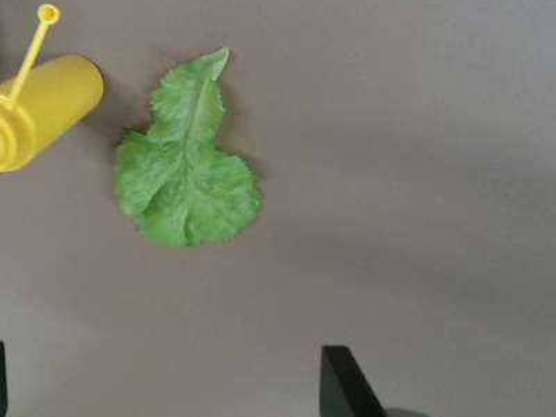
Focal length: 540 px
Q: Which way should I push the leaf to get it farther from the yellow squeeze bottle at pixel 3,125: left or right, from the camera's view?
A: right
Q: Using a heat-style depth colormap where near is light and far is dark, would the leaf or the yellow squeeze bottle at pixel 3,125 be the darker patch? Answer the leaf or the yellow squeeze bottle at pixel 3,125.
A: the leaf
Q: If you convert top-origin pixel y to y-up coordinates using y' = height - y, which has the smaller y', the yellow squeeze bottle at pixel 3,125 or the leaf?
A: the leaf
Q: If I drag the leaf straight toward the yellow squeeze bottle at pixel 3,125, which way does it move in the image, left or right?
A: left
